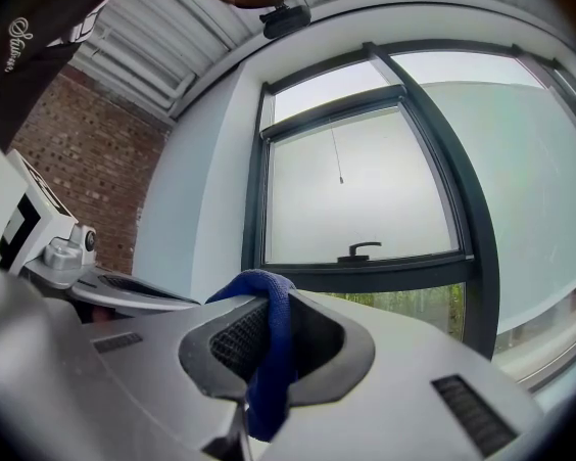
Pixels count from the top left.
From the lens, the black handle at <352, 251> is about 56 centimetres away.
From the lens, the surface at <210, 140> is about 64 centimetres away.
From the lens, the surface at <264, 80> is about 99 centimetres away.
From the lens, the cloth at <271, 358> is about 9 centimetres away.
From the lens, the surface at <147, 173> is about 113 centimetres away.
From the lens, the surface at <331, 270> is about 54 centimetres away.
